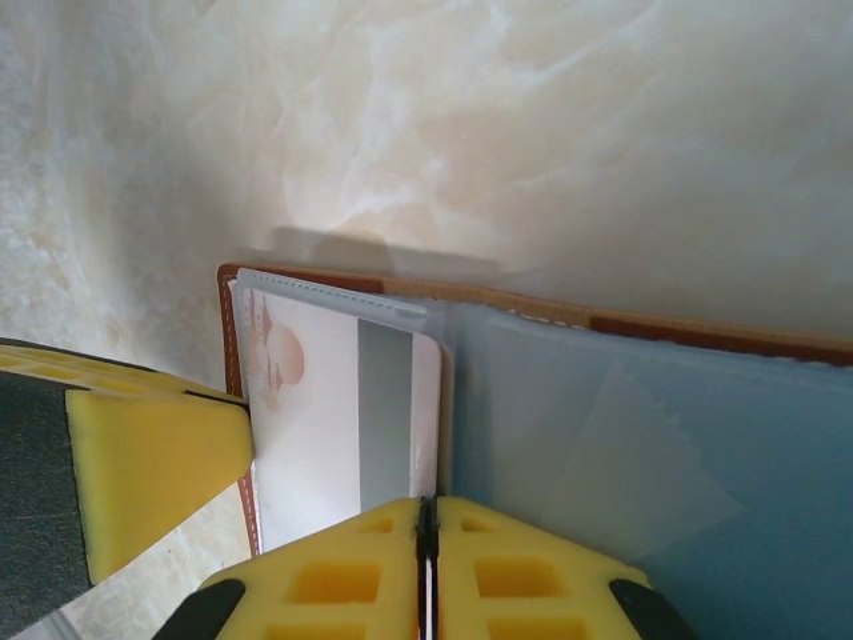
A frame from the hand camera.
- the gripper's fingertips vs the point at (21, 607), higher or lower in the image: Higher.
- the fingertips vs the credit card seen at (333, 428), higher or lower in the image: Lower.
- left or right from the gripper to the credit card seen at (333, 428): Left.
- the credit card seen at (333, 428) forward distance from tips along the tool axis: 0.02 metres.
